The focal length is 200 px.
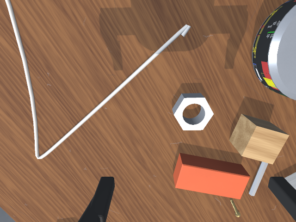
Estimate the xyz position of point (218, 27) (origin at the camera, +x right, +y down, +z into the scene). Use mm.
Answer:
(62, -74, 179)

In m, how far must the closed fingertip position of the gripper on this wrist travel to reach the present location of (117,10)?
0.15

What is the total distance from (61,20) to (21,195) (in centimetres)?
20.6

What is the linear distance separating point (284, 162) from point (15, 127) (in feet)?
0.96

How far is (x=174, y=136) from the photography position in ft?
0.70

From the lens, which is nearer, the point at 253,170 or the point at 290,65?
the point at 290,65

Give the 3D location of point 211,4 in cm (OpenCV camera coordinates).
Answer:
(5.4, -9.1, 17.4)

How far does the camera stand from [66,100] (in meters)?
0.20

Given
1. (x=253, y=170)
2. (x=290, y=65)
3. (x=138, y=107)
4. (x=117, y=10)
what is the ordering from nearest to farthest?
(x=290, y=65) → (x=117, y=10) → (x=138, y=107) → (x=253, y=170)

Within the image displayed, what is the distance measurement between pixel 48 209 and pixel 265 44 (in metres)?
0.29

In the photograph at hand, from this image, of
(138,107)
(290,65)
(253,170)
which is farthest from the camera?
(253,170)

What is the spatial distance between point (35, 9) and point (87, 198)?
206mm

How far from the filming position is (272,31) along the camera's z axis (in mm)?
155

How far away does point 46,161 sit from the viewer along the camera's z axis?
22.7cm

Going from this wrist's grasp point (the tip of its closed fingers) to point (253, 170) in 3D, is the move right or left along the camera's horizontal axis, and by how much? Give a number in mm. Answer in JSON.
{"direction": "right", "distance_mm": 93}

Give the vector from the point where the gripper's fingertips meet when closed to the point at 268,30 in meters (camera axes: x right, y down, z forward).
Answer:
(0.070, -0.107, 0.042)

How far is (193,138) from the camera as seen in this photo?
0.21 metres

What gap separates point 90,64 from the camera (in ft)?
0.63

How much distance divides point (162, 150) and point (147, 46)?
0.356 ft

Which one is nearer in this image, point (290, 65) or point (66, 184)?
point (290, 65)

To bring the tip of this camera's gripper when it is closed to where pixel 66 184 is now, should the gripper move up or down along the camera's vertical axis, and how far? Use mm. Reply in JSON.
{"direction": "down", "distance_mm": 44}

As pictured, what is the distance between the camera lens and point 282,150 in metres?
0.22

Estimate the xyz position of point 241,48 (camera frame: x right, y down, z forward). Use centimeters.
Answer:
(8.5, -5.7, 18.5)

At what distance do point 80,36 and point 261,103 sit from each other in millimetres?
185

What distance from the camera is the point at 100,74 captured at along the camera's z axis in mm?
194

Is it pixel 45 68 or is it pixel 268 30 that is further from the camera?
pixel 45 68

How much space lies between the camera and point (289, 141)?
0.704ft
